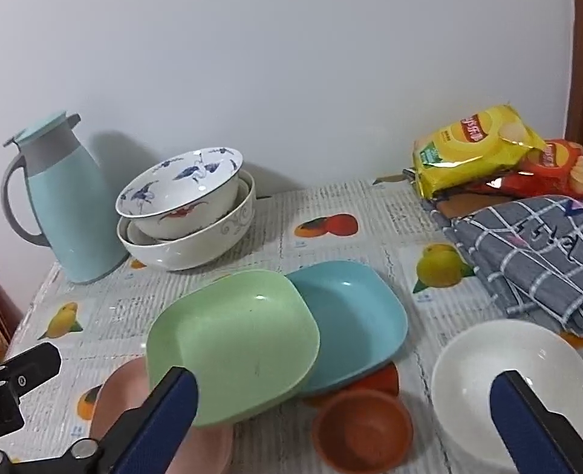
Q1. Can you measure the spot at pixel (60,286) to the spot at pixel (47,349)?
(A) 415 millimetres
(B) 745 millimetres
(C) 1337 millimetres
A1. (A) 415 millimetres

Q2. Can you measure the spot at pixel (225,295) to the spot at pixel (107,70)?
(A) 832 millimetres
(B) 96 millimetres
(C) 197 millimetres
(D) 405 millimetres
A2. (D) 405 millimetres

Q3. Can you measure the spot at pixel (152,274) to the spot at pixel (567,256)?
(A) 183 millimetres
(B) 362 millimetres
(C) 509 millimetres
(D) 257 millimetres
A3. (C) 509 millimetres

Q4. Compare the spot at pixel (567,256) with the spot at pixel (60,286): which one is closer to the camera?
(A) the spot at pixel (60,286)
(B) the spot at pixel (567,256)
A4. (B) the spot at pixel (567,256)

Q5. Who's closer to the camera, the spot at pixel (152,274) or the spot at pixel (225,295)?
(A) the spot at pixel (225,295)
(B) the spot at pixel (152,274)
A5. (A) the spot at pixel (225,295)

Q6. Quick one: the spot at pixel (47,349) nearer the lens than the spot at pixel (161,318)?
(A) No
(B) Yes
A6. (B) Yes

